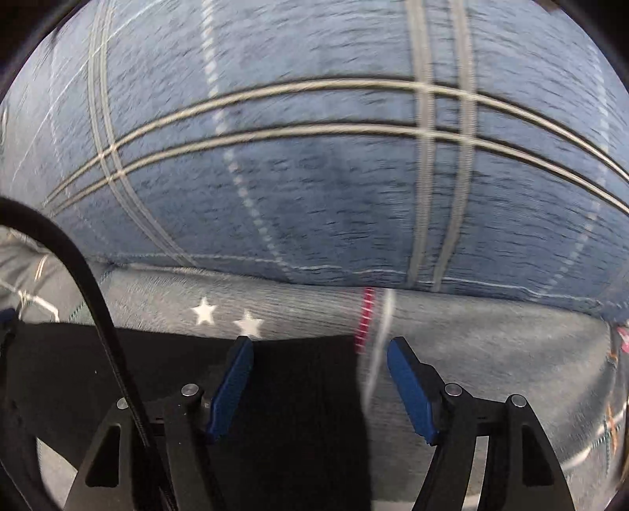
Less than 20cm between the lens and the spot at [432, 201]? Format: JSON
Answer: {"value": true}
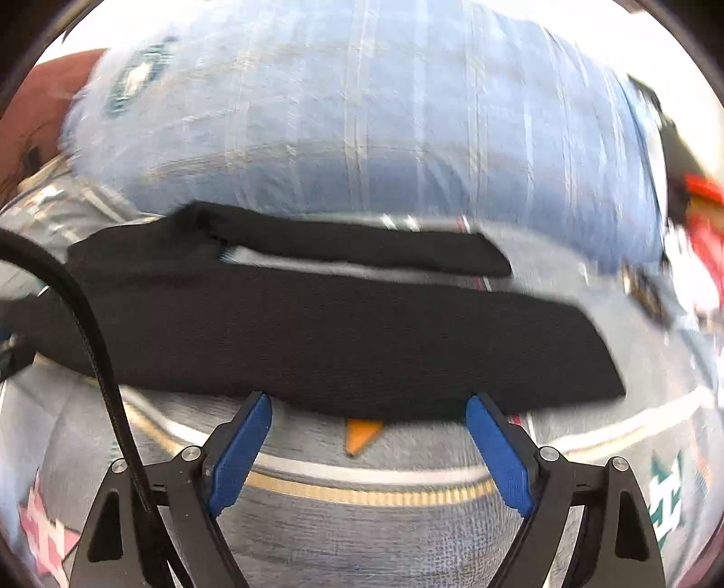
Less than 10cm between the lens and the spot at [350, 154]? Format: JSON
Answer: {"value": false}
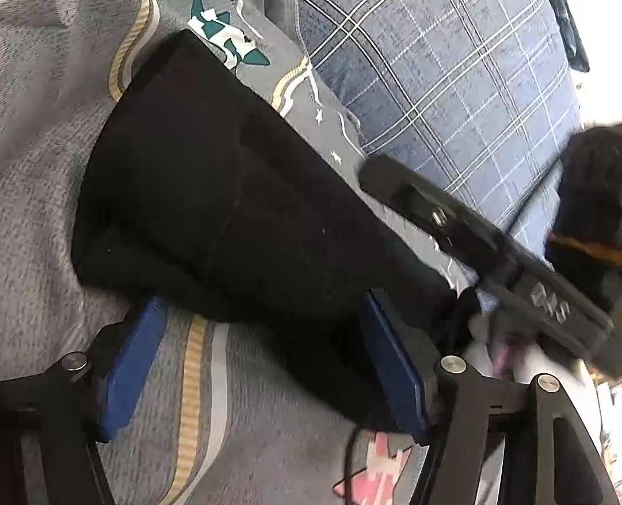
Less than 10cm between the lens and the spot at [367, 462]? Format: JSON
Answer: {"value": false}
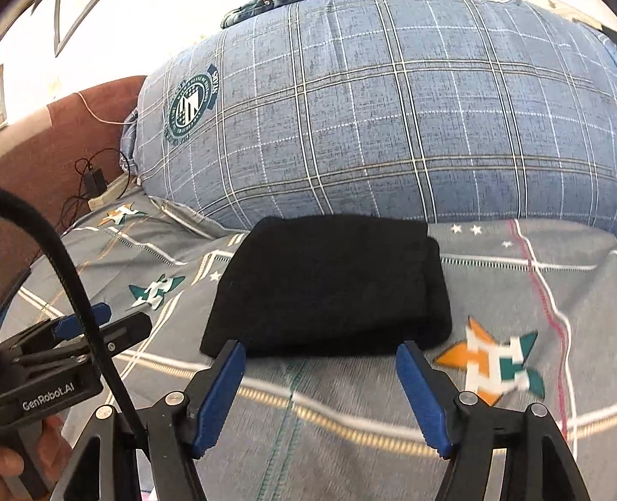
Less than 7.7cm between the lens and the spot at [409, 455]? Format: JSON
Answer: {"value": false}
